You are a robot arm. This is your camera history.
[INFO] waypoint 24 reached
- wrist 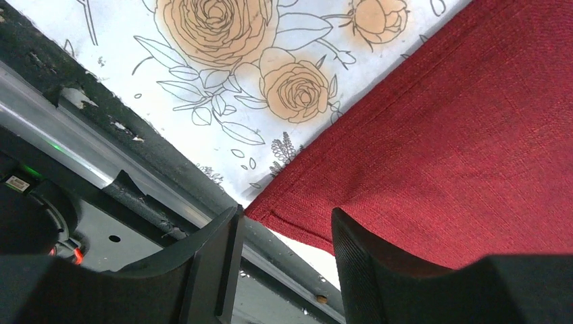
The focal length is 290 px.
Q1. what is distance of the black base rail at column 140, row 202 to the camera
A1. Approx. 0.156 m.

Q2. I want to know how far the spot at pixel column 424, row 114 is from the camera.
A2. Approx. 0.122 m.

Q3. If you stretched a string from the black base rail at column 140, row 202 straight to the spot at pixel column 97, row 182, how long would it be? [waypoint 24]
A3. Approx. 0.023 m.

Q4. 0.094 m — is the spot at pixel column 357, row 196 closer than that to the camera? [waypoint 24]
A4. No.

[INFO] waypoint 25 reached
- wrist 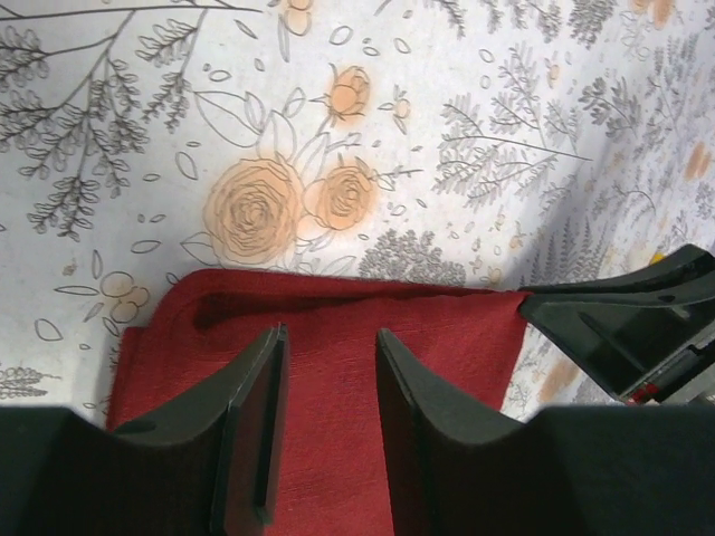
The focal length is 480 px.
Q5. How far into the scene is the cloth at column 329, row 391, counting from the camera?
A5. Approx. 0.209 m.

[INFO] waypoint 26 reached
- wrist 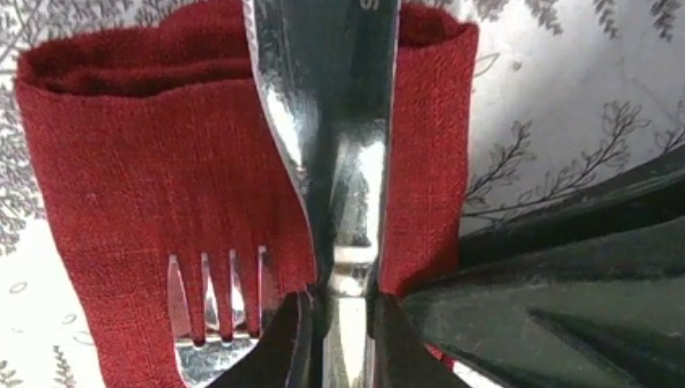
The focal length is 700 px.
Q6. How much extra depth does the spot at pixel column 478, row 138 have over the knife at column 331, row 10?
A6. Approx. 0.054 m.

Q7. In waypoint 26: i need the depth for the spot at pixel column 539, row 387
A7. Approx. 0.154 m.

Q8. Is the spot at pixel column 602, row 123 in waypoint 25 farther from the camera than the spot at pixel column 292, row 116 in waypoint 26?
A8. Yes.

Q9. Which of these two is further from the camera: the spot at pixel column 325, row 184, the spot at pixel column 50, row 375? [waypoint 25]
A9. The spot at pixel column 325, row 184.

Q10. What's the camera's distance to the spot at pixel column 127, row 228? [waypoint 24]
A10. Approx. 0.167 m.

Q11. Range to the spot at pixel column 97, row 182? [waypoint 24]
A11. Approx. 0.148 m.

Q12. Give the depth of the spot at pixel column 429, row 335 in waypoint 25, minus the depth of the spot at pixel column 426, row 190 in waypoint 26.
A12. 0.093 m.

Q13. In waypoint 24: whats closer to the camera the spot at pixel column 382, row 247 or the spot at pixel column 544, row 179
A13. The spot at pixel column 382, row 247.

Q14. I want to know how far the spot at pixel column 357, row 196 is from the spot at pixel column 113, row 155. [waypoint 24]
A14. Approx. 0.127 m.

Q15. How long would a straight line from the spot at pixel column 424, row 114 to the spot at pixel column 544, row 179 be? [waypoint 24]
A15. Approx. 0.083 m.

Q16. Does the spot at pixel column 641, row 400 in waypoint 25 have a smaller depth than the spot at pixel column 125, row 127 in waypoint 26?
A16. No.

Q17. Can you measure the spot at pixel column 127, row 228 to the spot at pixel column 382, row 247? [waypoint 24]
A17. Approx. 0.147 m.

